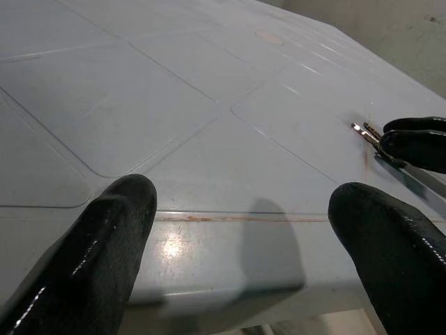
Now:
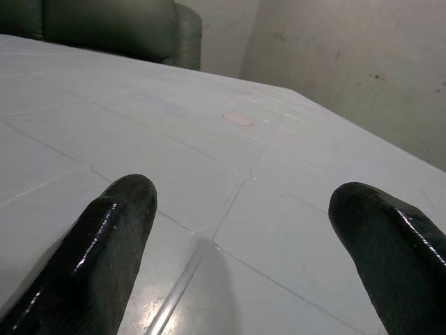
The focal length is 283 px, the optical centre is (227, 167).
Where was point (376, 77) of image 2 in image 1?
[432, 19]
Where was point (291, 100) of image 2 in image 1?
[330, 35]
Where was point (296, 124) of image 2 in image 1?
[330, 53]
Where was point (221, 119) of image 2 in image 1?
[253, 35]
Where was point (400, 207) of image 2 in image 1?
on the gripper
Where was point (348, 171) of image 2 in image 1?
[374, 97]
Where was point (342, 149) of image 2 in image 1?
[373, 81]
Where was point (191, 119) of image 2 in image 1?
[223, 29]
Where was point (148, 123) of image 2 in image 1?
[180, 24]
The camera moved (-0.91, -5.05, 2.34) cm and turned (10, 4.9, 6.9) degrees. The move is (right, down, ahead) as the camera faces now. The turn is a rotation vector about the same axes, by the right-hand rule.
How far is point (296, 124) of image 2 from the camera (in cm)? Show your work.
Match in image 1: (330, 53)
Lens distortion: small
Without the rotation = (330, 53) rotated by (-10, -4.9, -6.9) degrees = (288, 100)
Disparity in y = 100 - 124 = -24 px
Pixels from centre = 100 - 167 = -67 px
Depth = (focal length * move down - pixels from centre * move ahead) / disparity = (283 * (-5.05) - (-67) * 2.34) / (-24) = (-1429.15 - (-156.78)) / (-24) = -1272.37 / (-24) = 53.0 cm
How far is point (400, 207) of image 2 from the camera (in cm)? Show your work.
Match in image 1: it moves with the camera, so can't triangulate
Estimated depth ≈ 7.4 cm
